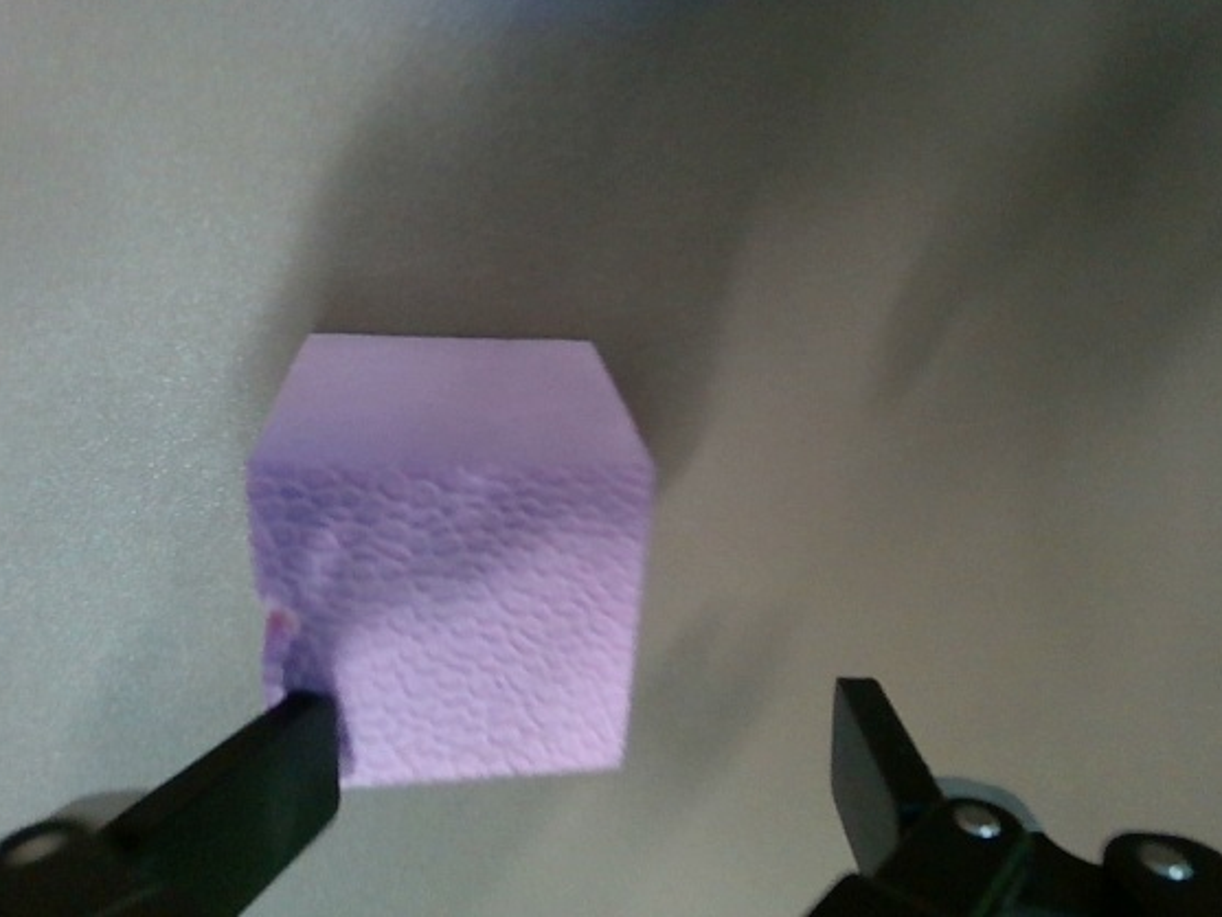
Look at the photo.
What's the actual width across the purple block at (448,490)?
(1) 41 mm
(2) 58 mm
2
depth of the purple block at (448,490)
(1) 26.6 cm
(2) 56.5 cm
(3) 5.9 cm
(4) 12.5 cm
4
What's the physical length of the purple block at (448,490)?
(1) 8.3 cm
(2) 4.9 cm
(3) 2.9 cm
1
